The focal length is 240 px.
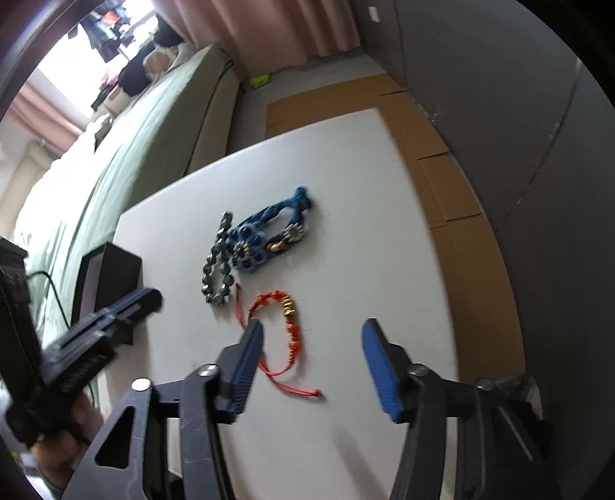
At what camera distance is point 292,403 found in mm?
140

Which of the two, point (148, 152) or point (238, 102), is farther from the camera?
point (238, 102)

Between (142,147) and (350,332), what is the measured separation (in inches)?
24.38

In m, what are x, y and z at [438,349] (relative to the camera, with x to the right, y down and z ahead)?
(0.076, 0.051, 0.121)

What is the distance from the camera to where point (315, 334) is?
152 millimetres

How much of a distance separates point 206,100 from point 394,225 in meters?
0.940

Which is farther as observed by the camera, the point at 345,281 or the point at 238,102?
the point at 238,102

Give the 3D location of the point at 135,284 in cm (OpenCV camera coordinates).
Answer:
(-21.5, 2.3, 23.1)

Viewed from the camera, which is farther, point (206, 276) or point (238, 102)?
point (238, 102)

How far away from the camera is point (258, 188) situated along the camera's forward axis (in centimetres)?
21.3

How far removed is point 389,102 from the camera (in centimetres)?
77.8

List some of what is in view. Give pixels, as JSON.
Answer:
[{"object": "red cord bracelet", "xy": [286, 339]}]

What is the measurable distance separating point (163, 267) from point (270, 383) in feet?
0.569

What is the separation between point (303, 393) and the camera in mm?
139

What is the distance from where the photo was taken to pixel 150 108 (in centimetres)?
58.0

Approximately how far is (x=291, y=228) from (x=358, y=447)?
159 millimetres

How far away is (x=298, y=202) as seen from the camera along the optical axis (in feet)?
0.589

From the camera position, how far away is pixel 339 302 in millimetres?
154
